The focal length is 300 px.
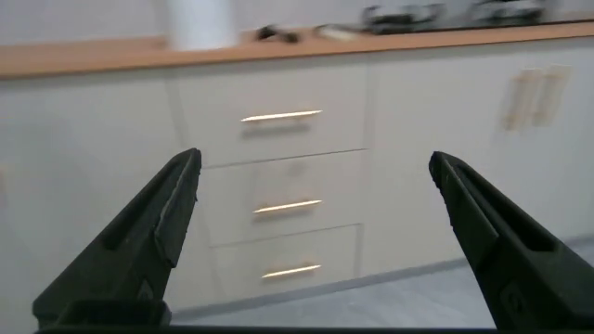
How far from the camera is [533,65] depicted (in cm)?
69.7

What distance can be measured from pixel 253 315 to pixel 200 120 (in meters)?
0.66

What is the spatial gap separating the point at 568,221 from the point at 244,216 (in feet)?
3.50

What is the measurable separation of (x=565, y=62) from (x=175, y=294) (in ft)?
3.76

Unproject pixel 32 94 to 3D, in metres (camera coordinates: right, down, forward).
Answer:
(-0.468, -0.131, 0.540)

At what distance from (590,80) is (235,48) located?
865 mm

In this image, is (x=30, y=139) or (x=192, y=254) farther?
(x=192, y=254)

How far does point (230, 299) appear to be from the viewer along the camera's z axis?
874 millimetres

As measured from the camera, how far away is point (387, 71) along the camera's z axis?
644 mm

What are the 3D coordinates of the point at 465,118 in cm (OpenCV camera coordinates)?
(41.6, -11.8, 73.3)

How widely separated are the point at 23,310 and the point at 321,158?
83.7 centimetres

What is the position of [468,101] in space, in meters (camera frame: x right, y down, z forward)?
(0.411, -0.155, 0.712)

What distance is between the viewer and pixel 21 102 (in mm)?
543

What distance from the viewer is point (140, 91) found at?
572mm

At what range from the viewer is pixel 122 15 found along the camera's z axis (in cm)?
100.8

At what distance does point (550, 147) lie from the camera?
2.722ft

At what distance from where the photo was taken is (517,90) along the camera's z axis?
72.2 centimetres

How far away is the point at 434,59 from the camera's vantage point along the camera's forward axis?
2.129ft

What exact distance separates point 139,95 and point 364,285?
2.889ft

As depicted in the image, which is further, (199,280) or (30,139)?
(199,280)
